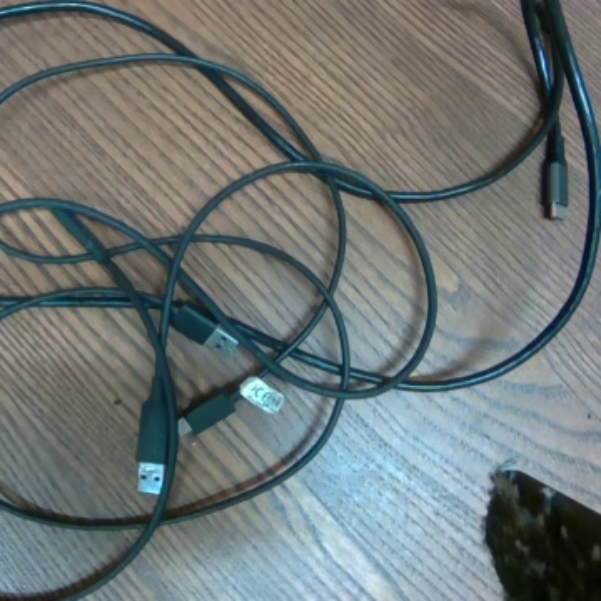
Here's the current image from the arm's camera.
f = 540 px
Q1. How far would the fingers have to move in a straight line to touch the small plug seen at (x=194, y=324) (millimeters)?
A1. Approximately 148 mm.

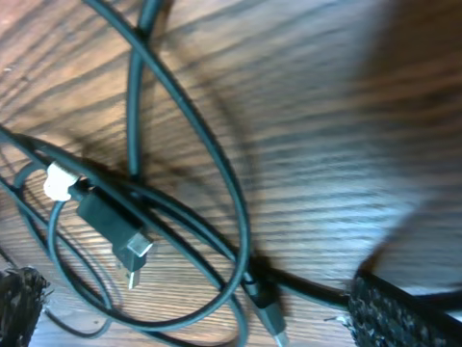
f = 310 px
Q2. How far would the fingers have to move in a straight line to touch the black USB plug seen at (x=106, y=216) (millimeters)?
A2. Approximately 45 mm.

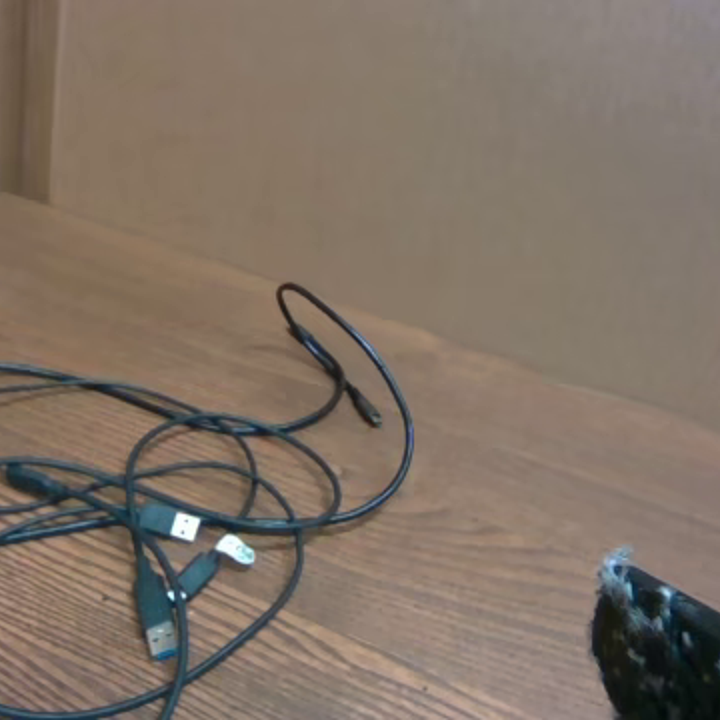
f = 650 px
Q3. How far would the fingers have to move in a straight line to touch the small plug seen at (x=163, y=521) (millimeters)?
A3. Approximately 249 mm.

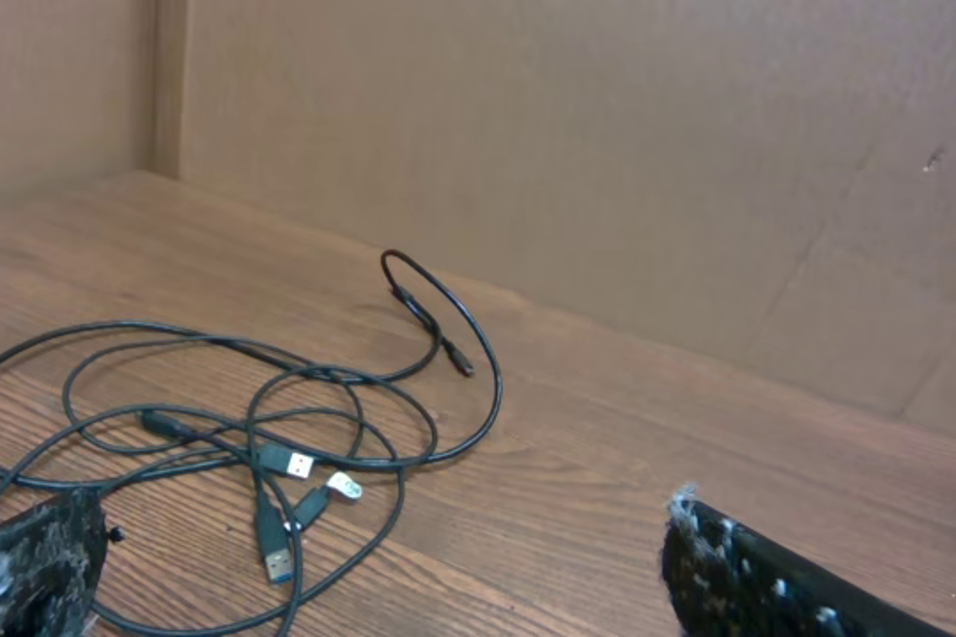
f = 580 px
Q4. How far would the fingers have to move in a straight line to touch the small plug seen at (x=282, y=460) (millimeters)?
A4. Approximately 249 mm.

